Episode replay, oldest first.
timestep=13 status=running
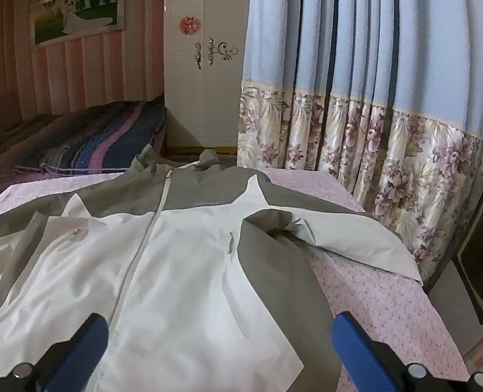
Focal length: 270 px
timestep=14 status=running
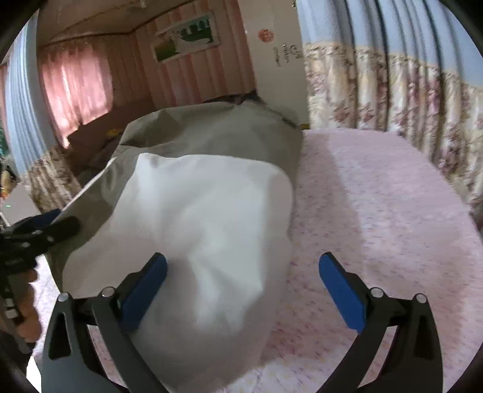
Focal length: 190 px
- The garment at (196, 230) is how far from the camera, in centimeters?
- Approximately 11.6 centimeters.
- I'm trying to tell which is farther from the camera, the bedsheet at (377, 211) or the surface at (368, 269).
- The bedsheet at (377, 211).
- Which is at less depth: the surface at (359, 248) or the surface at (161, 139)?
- The surface at (359, 248).
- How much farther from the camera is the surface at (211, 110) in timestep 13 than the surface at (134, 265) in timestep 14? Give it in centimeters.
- 261.1 centimeters.
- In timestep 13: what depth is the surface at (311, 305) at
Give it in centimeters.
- Approximately 23.1 centimeters.
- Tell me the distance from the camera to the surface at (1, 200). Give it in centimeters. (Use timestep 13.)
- Approximately 55.8 centimeters.
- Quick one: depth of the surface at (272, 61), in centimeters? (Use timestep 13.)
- Approximately 62.4 centimeters.
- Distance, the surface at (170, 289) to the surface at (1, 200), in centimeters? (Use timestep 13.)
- Approximately 64.7 centimeters.
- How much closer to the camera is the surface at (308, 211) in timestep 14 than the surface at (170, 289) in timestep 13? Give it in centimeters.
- 12.3 centimeters.
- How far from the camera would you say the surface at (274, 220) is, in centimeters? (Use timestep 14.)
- Approximately 11.6 centimeters.
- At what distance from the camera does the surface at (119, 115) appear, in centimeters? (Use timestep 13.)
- Approximately 229.6 centimeters.
